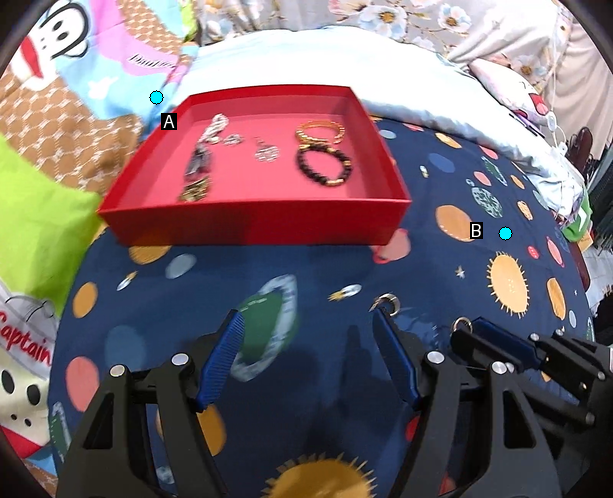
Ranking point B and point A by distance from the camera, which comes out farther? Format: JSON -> {"result": "point A"}
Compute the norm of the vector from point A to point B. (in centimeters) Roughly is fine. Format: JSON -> {"result_cm": 50}
